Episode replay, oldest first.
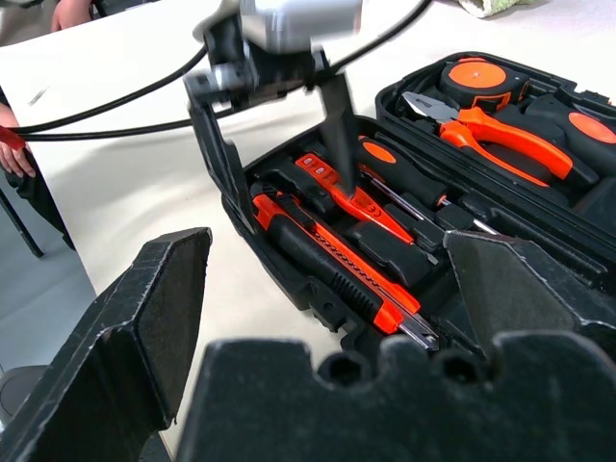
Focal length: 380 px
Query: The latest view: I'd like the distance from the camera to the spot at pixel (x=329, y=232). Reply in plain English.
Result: From the lens, the spot at pixel (x=329, y=232) is about 23.9 cm away.
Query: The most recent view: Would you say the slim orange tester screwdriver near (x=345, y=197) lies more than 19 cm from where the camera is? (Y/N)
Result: Y.
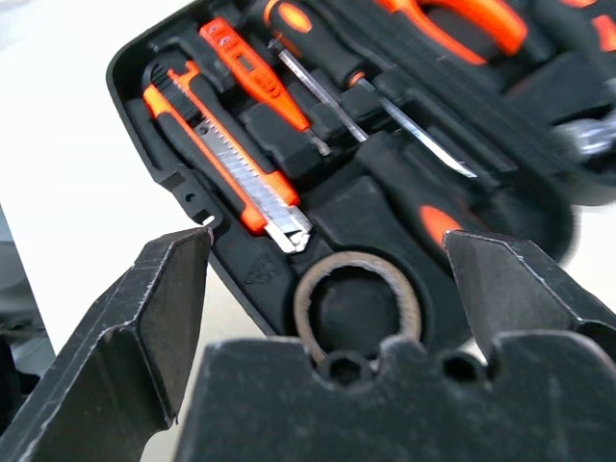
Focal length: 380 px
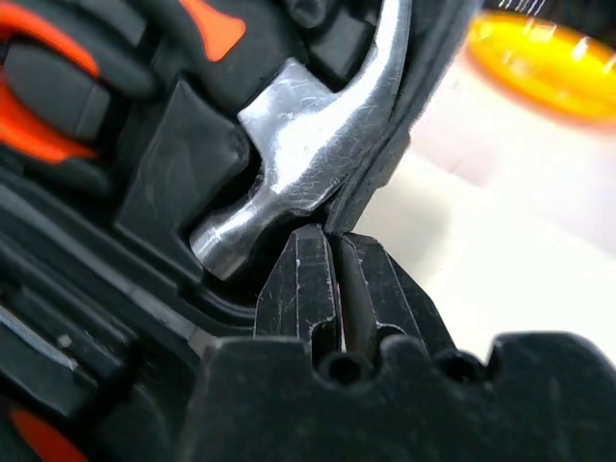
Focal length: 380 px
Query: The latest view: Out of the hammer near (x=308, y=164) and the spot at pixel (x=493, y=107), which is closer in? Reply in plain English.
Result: Checking the hammer near (x=308, y=164) against the spot at pixel (x=493, y=107), the one with less depth is the hammer near (x=308, y=164).
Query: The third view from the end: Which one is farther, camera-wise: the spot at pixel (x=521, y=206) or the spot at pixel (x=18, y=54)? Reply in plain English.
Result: Checking the spot at pixel (x=521, y=206) against the spot at pixel (x=18, y=54), the farther from the camera turns out to be the spot at pixel (x=18, y=54).
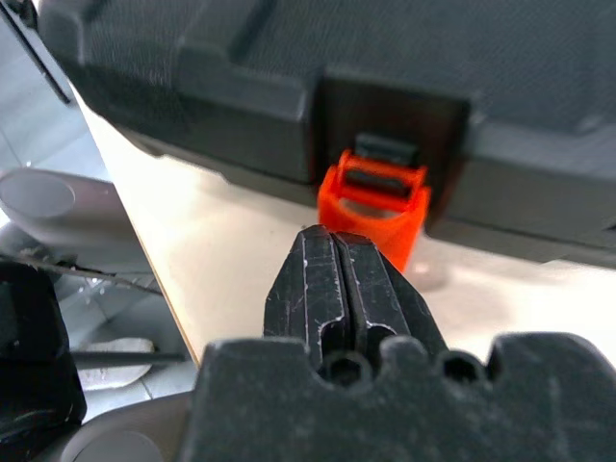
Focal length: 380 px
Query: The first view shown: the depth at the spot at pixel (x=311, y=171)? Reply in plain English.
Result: The image puts the spot at pixel (x=311, y=171) at a depth of 27.2 cm.
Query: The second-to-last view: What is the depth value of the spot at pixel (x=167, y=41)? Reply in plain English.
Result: The range from the camera to the spot at pixel (x=167, y=41) is 12.1 cm.
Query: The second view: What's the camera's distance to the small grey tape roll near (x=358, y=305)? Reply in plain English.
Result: From where the picture was taken, the small grey tape roll near (x=358, y=305) is about 16.5 cm away.
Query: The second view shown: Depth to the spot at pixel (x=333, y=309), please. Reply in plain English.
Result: From where the picture was taken, the spot at pixel (x=333, y=309) is about 16.5 cm away.
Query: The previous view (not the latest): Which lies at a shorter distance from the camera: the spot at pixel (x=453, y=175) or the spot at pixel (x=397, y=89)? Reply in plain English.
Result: In the depth comparison of the spot at pixel (x=453, y=175) and the spot at pixel (x=397, y=89), the closer one is the spot at pixel (x=397, y=89).
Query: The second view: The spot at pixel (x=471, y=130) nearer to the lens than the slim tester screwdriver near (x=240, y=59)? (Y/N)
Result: Y.
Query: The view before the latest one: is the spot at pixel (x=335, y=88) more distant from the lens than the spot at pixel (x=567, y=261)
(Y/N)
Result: N.
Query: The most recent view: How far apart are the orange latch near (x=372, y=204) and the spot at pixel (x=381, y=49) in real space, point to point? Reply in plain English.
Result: The orange latch near (x=372, y=204) and the spot at pixel (x=381, y=49) sit about 3.5 cm from each other.
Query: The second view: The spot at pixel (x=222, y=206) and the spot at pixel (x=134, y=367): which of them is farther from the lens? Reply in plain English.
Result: From the camera's viewpoint, the farther of the spot at pixel (x=222, y=206) and the spot at pixel (x=134, y=367) is the spot at pixel (x=222, y=206).
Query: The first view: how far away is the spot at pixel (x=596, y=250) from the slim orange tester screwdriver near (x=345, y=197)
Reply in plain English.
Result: The segment joining the slim orange tester screwdriver near (x=345, y=197) and the spot at pixel (x=596, y=250) has a length of 14.3 cm.
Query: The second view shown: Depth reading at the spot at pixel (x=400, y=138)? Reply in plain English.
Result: The distance from the camera to the spot at pixel (x=400, y=138) is 19.5 cm.
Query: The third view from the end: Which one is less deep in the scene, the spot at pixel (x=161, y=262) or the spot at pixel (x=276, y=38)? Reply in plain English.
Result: Of the spot at pixel (x=161, y=262) and the spot at pixel (x=276, y=38), the one in front from the camera's view is the spot at pixel (x=161, y=262).
